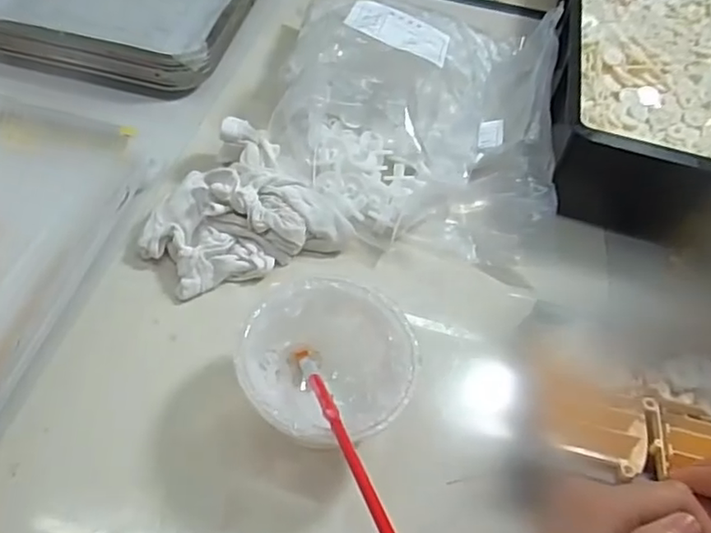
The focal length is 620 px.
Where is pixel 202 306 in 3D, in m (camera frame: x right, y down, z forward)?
(-0.119, 0.029, 0.471)

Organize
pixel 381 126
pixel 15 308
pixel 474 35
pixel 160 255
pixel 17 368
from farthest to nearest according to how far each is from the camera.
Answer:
pixel 474 35 → pixel 381 126 → pixel 160 255 → pixel 15 308 → pixel 17 368

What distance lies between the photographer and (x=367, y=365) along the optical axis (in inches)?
16.80

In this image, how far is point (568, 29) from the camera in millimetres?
619

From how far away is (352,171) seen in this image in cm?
55.3

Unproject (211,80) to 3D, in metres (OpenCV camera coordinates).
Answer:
(-0.157, -0.201, 0.641)

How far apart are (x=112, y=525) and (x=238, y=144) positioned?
0.304 meters

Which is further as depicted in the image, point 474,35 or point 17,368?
point 474,35

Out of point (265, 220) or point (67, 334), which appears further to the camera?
point (265, 220)

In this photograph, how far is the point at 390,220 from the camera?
53.2cm

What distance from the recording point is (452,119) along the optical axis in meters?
0.589

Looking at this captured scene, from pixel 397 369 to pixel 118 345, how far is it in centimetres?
20.1

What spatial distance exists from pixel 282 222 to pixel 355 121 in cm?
15.8

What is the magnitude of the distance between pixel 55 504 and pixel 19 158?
0.963ft

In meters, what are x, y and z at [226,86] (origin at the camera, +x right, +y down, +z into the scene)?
(-0.140, -0.194, 0.641)

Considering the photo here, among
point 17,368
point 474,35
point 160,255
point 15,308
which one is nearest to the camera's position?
point 17,368

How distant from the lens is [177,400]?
42.2cm

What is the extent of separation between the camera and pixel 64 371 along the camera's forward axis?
0.419 meters

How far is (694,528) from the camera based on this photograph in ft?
0.966

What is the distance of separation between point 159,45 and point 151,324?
307 mm

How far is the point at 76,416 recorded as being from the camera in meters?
0.405

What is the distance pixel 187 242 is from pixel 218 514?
0.199 m

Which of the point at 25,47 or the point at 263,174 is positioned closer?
the point at 263,174
